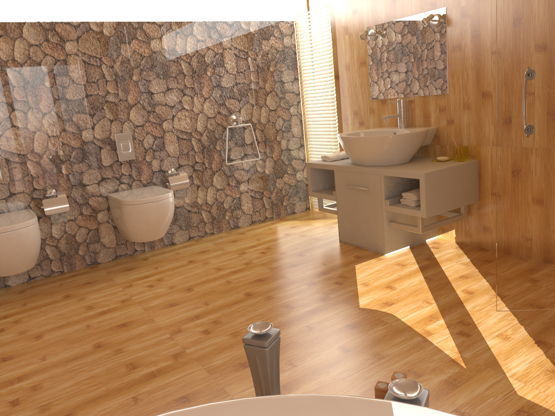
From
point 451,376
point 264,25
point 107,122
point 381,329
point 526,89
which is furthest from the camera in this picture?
point 264,25

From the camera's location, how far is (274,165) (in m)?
4.28

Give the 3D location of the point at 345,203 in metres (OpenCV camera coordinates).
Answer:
(0.48, -0.03, 3.38)

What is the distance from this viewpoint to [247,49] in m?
3.99

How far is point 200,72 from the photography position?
12.4 feet

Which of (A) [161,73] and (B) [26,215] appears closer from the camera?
(B) [26,215]

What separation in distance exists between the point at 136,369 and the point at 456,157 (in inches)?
86.9

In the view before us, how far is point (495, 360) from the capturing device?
1.86m

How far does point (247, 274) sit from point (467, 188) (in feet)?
4.81

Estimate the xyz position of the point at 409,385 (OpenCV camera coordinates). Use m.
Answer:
(0.27, 0.36, 0.98)

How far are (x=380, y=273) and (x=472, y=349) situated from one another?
36.5 inches

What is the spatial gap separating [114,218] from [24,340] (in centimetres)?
123

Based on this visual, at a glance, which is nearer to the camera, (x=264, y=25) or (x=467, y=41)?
(x=467, y=41)

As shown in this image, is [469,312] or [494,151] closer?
[469,312]

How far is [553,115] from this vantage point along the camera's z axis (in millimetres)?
1965

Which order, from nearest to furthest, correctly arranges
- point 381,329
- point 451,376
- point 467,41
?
point 451,376 → point 381,329 → point 467,41

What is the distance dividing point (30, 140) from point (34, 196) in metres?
0.38

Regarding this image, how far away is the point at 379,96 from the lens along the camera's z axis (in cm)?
357

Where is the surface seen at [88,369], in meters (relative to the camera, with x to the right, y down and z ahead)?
(-0.83, 0.71, 2.10)

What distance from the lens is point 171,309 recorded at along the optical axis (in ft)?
8.65

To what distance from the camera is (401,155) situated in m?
3.07

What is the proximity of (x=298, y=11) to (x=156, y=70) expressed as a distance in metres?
1.42

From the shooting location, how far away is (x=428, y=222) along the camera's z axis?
3.31 m
